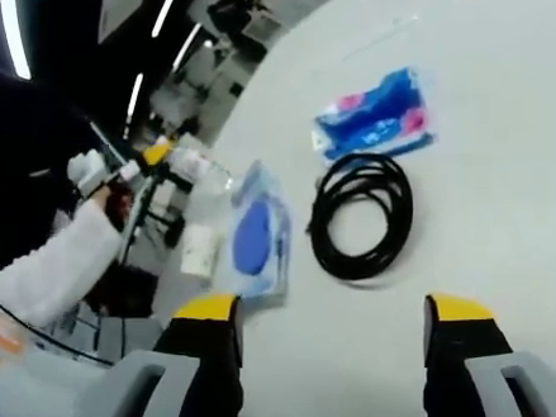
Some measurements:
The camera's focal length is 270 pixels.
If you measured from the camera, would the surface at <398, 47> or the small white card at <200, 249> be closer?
surface at <398, 47>
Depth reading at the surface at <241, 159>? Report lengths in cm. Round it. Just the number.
58
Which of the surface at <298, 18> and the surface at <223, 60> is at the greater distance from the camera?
surface at <223, 60>
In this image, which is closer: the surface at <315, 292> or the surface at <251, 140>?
surface at <315, 292>
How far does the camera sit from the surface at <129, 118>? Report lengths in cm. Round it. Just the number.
444
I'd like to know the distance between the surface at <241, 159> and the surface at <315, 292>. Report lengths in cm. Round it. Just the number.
40
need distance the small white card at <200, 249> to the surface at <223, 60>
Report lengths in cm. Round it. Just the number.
439
